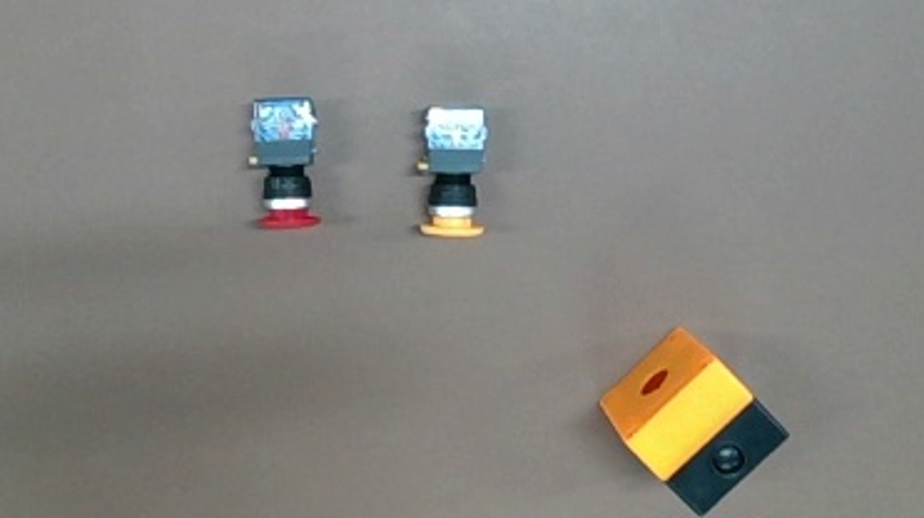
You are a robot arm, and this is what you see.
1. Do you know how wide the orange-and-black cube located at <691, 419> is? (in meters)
0.090 meters
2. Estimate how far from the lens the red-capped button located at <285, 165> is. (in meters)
0.568 meters
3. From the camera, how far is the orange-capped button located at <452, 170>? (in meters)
0.572 meters
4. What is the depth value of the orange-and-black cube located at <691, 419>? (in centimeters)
54.4 centimeters
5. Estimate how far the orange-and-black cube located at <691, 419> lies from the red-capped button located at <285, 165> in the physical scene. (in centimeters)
27.5 centimeters
